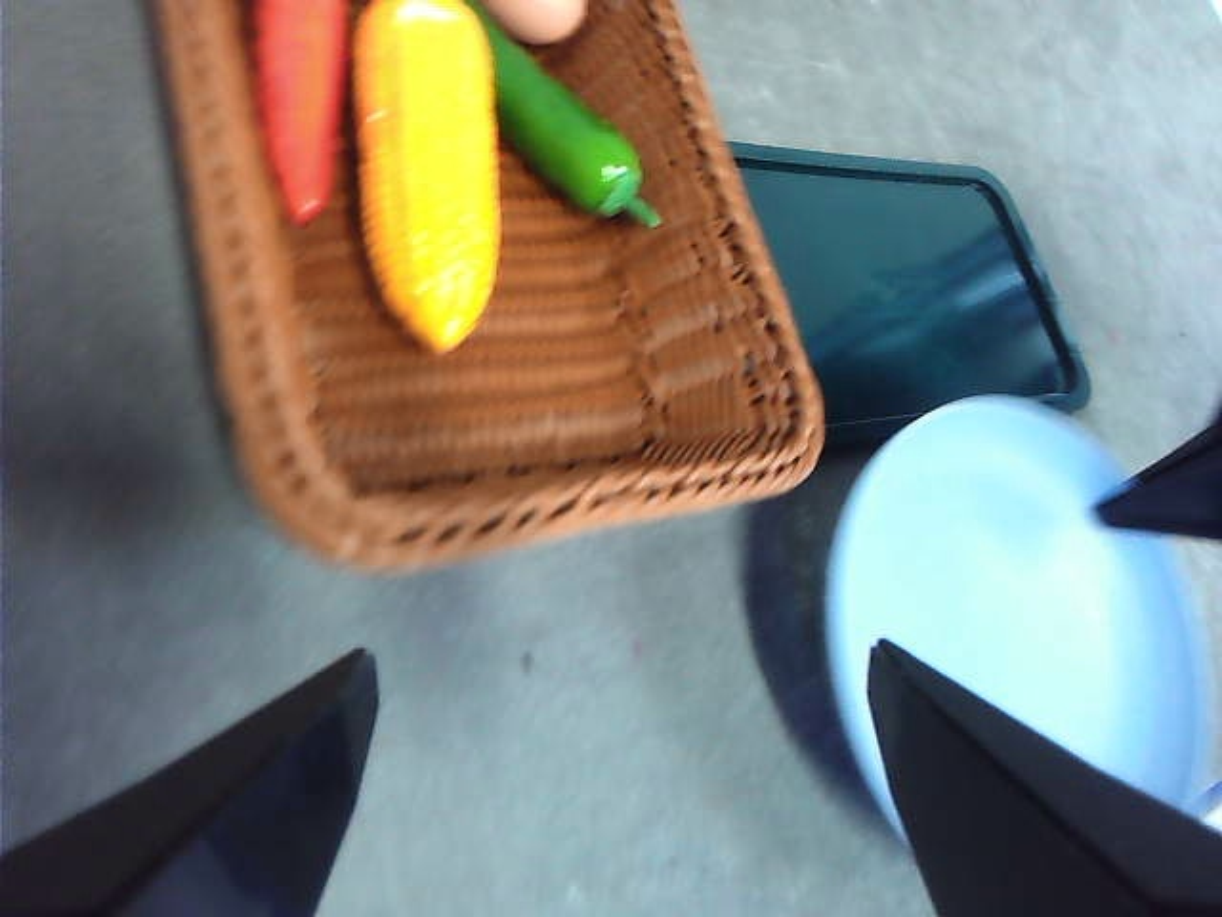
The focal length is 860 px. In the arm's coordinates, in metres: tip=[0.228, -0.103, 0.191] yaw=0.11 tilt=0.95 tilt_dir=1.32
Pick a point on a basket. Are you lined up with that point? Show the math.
Basket: at (296, 469)
Where the gripper would land if lowered straight down: (376, 816)
Gap right in the picture ≈ -0.045 m
Gap up in the picture ≈ 0.073 m
Picture right, in the arm's axes = (cos(yaw), sin(yaw)) = (cos(0.11), sin(0.11)) = (0.994, 0.110)
Picture up, in the arm's axes = (-sin(yaw), cos(yaw)) = (-0.110, 0.994)
Move = gap right × picture right + gap up × picture up = -0.045 × (0.994, 0.110) + 0.073 × (-0.110, 0.994) = (-0.053, 0.068) m
New position = tip + move = (0.228, -0.103) + (-0.053, 0.068) = (0.175, -0.035) m
Length of the move = √((-0.053)² + 0.068²) = 0.086 m
Lined up (within 0.02 m)? 0.086 ≥ 0.02, so no
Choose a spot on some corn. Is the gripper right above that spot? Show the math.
Corn: at (430, 161)
Where the gripper would land if lowered straight down: (376, 816)
Gap right in the picture ≈ -0.023 m (as if seen from straight overhead; perspective puts the point's pixel right of the landing spot)
Gap up in the picture ≈ 0.194 m
Picture right, in the arm's axes = (cos(yaw), sin(yaw)) = (cos(0.11), sin(0.11)) = (0.994, 0.110)
Picture up, in the arm's axes = (-sin(yaw), cos(yaw)) = (-0.110, 0.994)
Move = gap right × picture right + gap up × picture up = -0.023 × (0.994, 0.110) + 0.194 × (-0.110, 0.994) = (-0.044, 0.190) m
New position = tip + move = (0.228, -0.103) + (-0.044, 0.190) = (0.184, 0.087) m
Length of the move = √((-0.044)² + 0.190²) = 0.195 m
Lined up (within 0.02 m)? 0.195 ≥ 0.02, so no
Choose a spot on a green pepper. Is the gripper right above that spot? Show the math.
Green pepper: at (558, 130)
Where the gripper would land if lowered straight down: (376, 816)
Gap right in the picture ≈ 0.026 m
Gap up in the picture ≈ 0.246 m
Picture right, in the arm's axes = (cos(yaw), sin(yaw)) = (cos(0.11), sin(0.11)) = (0.994, 0.110)
Picture up, in the arm's axes = (-sin(yaw), cos(yaw)) = (-0.110, 0.994)
Move = gap right × picture right + gap up × picture up = 0.026 × (0.994, 0.110) + 0.246 × (-0.110, 0.994) = (-0.001, 0.247) m
New position = tip + move = (0.228, -0.103) + (-0.001, 0.247) = (0.227, 0.144) m
Length of the move = √((-0.001)² + 0.247²) = 0.247 m
Lined up (within 0.02 m)? 0.247 ≥ 0.02, so no
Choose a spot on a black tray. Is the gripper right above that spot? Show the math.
Black tray: at (898, 287)
Where the gripper would land if lowered straight down: (376, 816)
Gap right in the picture ≈ 0.239 m
Gap up in the picture ≈ 0.274 m
Picture right, in the arm's axes = (cos(yaw), sin(yaw)) = (cos(0.11), sin(0.11)) = (0.994, 0.110)
Picture up, in the arm's axes = (-sin(yaw), cos(yaw)) = (-0.110, 0.994)
Move = gap right × picture right + gap up × picture up = 0.239 × (0.994, 0.110) + 0.274 × (-0.110, 0.994) = (0.207, 0.299) m
New position = tip + move = (0.228, -0.103) + (0.207, 0.299) = (0.435, 0.196) m
Length of the move = √(0.207² + 0.299²) = 0.364 m
Lined up (within 0.02 m)? 0.364 ≥ 0.02, so no
